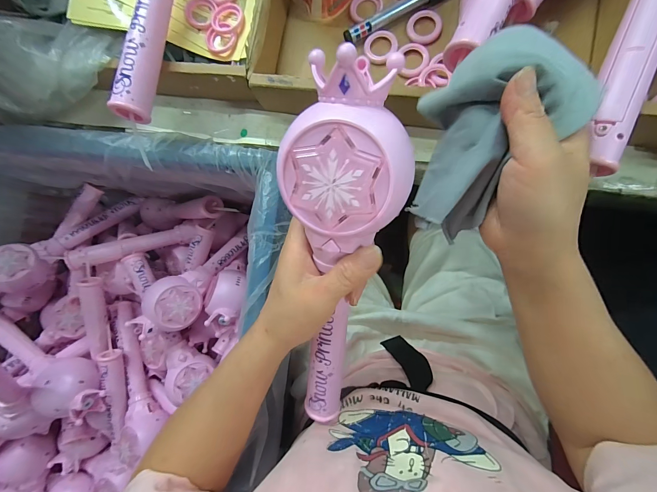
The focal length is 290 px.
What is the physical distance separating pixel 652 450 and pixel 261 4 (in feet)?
1.665

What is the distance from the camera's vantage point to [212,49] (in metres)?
0.339

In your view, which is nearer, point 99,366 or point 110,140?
point 110,140

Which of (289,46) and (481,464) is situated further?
(289,46)

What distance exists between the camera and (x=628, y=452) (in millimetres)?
208

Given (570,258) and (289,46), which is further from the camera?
(289,46)

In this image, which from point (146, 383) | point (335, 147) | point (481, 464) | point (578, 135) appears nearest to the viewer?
point (335, 147)

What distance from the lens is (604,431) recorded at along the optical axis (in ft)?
0.742

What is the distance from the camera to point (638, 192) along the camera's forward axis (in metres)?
0.294

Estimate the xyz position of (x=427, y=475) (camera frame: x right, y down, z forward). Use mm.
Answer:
(76, 176, 223)

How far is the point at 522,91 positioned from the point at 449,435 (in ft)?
0.861

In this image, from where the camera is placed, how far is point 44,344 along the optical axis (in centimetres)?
55.7

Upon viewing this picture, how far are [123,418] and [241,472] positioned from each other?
324 millimetres

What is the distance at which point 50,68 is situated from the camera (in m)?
0.315

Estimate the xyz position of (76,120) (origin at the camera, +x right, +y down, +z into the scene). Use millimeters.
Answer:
(-338, -168, 391)

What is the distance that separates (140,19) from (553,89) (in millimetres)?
358

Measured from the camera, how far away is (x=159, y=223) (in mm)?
595

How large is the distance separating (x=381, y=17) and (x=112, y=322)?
0.640 metres

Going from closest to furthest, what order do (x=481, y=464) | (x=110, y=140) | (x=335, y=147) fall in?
1. (x=335, y=147)
2. (x=481, y=464)
3. (x=110, y=140)

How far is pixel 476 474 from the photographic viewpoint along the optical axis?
204mm

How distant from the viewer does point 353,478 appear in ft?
0.747

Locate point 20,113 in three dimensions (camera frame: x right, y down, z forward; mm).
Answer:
(-360, -155, 340)

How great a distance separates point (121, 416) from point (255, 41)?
2.004 ft
